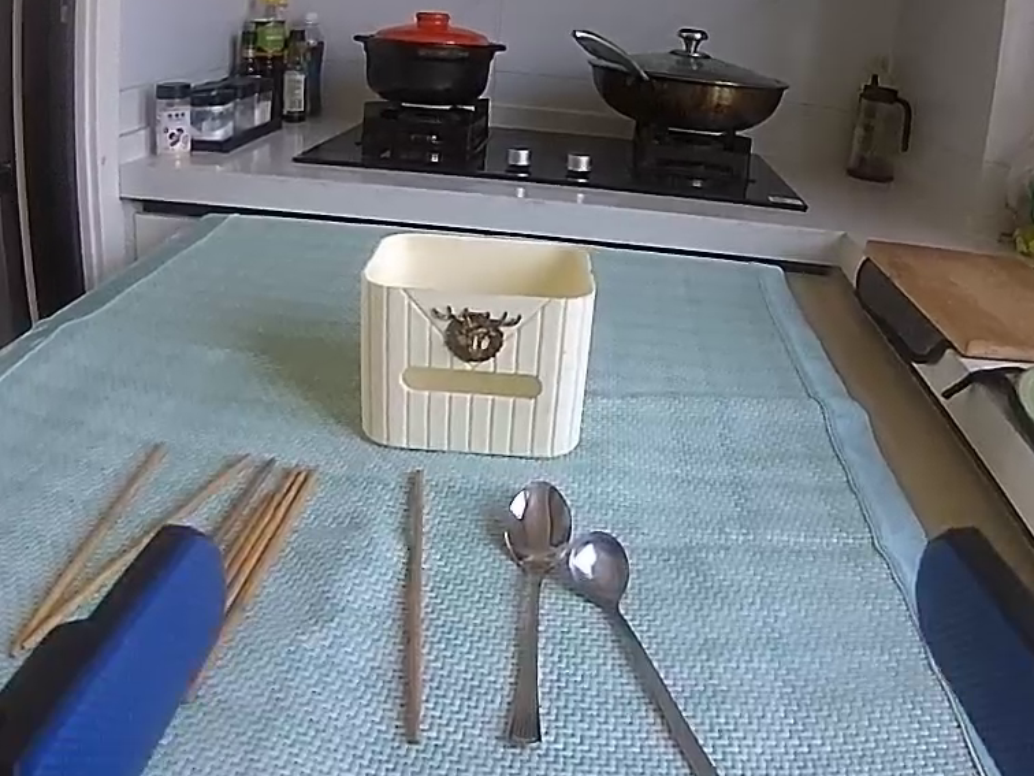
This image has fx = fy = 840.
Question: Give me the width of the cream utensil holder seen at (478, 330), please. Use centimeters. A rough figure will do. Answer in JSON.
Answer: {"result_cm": 16}

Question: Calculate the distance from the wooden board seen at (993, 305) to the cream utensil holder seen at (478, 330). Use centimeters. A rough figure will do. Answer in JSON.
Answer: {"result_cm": 53}

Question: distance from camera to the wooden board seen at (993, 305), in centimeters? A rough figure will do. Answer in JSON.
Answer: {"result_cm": 77}

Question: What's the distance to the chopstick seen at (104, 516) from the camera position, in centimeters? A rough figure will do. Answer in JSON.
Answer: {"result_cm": 46}

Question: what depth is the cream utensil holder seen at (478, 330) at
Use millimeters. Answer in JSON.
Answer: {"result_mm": 564}

